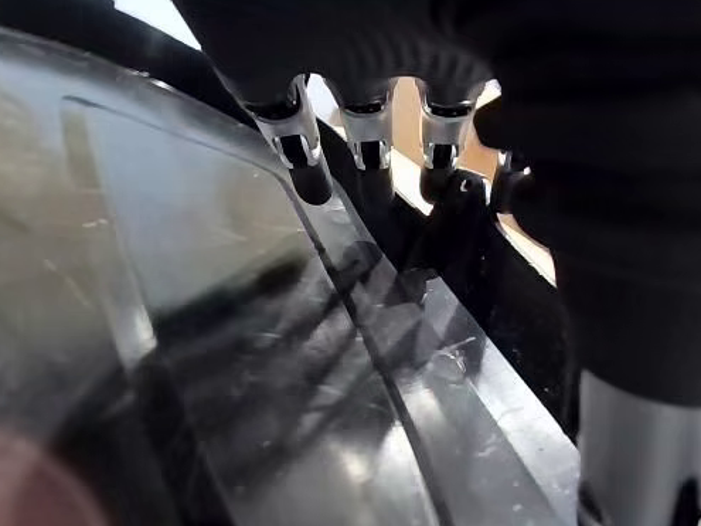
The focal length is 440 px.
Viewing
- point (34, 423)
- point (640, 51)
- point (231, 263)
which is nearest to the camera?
point (640, 51)

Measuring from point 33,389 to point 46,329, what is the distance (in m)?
0.019

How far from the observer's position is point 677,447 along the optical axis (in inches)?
2.39

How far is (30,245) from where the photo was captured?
14.0 cm

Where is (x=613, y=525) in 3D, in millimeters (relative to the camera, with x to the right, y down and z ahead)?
(48, 48, 73)

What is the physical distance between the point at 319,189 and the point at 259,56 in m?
0.090

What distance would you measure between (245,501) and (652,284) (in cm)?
10.7

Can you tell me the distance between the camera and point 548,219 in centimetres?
6.2

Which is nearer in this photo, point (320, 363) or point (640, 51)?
point (640, 51)

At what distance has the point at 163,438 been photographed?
0.114m

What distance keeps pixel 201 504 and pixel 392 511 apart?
0.058m

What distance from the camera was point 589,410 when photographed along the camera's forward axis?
72 mm

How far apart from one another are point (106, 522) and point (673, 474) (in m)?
0.107

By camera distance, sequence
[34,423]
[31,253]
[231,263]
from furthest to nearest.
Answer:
[231,263] > [31,253] > [34,423]

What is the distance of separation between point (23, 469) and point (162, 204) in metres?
0.116

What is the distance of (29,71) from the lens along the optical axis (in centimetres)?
21.0

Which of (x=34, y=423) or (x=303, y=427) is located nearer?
(x=34, y=423)

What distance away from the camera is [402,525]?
0.130 metres

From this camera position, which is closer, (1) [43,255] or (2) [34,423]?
(2) [34,423]

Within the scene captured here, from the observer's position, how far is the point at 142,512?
0.097 meters

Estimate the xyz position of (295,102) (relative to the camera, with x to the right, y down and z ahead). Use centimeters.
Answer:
(-1.6, -4.8, 14.2)

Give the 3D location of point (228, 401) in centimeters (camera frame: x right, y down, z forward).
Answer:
(-3.6, 4.2, 13.3)

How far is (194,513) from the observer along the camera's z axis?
104 millimetres
